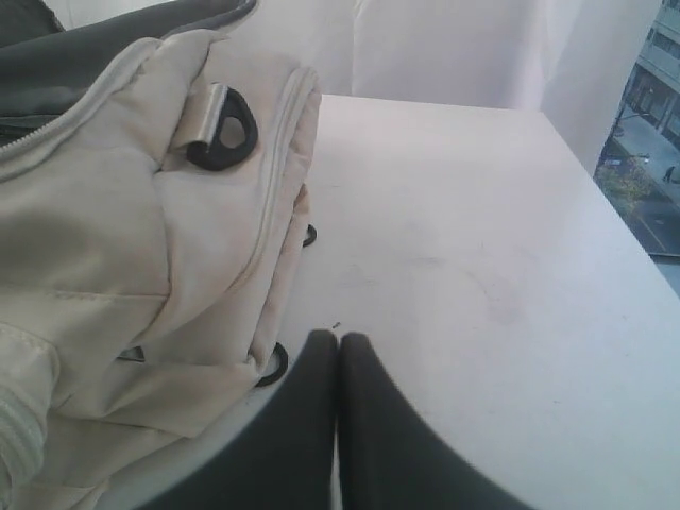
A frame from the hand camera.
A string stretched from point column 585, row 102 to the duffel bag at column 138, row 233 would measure 28 inches.
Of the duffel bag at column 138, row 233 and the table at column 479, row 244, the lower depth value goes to the duffel bag.
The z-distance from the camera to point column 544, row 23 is 28 inches.
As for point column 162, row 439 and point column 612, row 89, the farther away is point column 612, row 89.
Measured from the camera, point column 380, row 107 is 28 inches away.
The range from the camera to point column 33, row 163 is 7 inches.
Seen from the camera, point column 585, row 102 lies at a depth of 29 inches.
